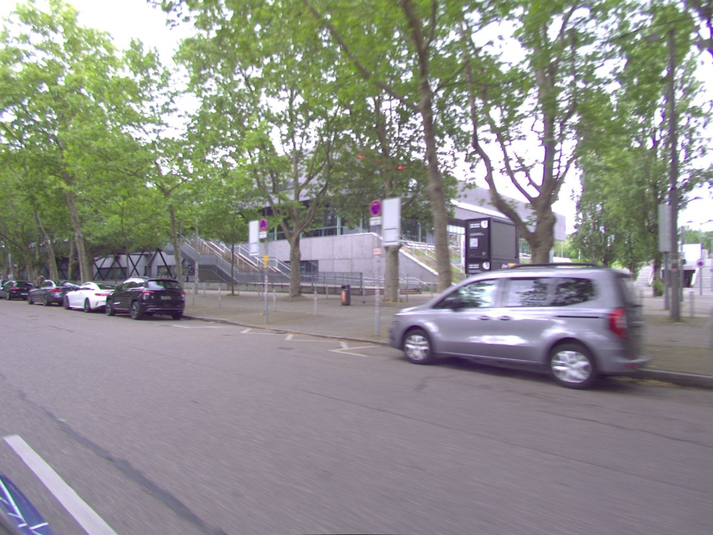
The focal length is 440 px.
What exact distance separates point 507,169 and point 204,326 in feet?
50.3

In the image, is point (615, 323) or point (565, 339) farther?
point (565, 339)

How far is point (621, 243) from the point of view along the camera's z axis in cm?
5997

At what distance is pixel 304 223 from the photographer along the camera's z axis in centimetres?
2807

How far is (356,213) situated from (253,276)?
21.2m

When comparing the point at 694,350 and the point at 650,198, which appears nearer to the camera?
the point at 694,350

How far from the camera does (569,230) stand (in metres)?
54.9

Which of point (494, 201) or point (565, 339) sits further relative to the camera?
point (494, 201)

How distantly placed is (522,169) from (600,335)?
631 inches

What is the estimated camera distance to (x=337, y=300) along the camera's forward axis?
2654 cm

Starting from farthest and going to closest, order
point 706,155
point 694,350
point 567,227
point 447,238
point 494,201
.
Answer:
point 567,227
point 706,155
point 494,201
point 447,238
point 694,350

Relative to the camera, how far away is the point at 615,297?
6344 millimetres

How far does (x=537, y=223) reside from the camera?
17322 millimetres

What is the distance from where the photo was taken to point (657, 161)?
104 ft

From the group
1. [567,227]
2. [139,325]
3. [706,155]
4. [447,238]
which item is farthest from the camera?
[567,227]

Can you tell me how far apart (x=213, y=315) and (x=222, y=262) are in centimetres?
2733

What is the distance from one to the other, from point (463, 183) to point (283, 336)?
18.9m

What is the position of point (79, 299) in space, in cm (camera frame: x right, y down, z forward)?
(-1297, 147, 2074)

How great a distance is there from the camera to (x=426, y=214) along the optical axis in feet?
37.6

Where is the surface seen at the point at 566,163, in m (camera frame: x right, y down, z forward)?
(7.51, -3.62, 15.94)

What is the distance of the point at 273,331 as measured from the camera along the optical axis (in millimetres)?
13669

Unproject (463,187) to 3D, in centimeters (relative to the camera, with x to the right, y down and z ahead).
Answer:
(661, -482, 2755)

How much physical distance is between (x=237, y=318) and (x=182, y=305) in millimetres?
2483
